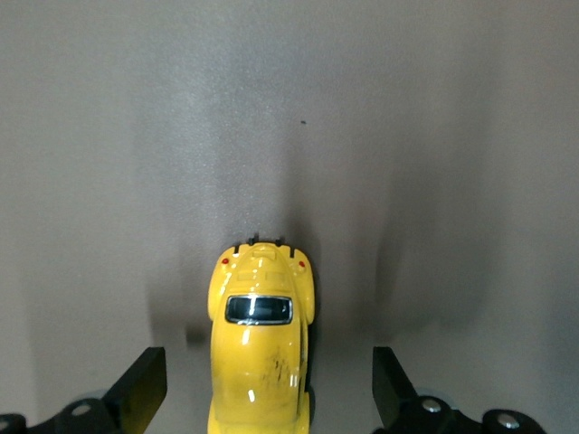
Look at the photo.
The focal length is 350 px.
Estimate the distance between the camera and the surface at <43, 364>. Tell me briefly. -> About 6.9 inches.
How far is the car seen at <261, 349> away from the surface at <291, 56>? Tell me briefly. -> About 4.7 inches.
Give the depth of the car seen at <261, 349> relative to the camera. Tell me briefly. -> I'd say 5.2 inches.
